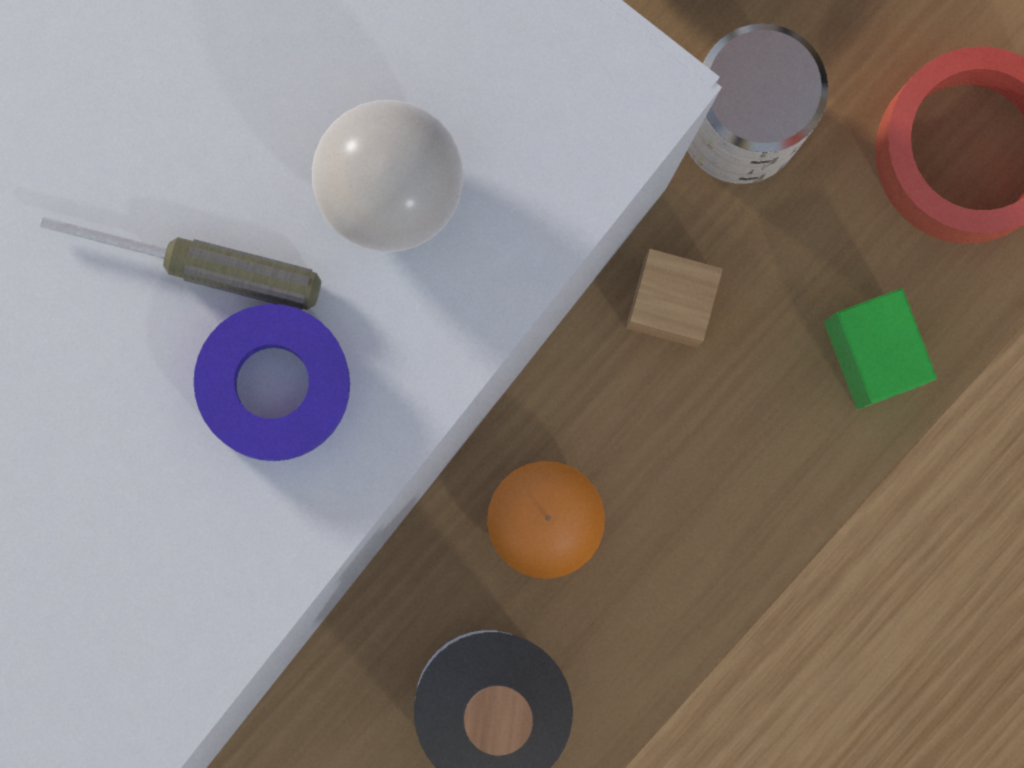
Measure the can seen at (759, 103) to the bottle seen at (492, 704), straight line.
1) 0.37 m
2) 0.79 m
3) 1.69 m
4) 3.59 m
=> 1
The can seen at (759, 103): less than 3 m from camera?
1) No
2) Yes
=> 2
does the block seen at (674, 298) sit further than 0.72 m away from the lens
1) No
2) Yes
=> 2
